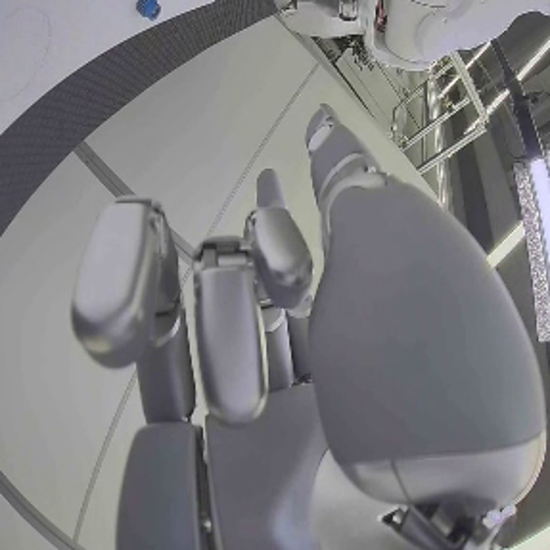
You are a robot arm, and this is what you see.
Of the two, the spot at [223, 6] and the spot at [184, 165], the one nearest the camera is the spot at [223, 6].
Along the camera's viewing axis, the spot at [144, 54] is 29 cm out.
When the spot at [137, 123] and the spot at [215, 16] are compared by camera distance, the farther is the spot at [137, 123].
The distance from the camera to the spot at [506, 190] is 137 cm.
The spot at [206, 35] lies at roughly 40 cm from the camera.
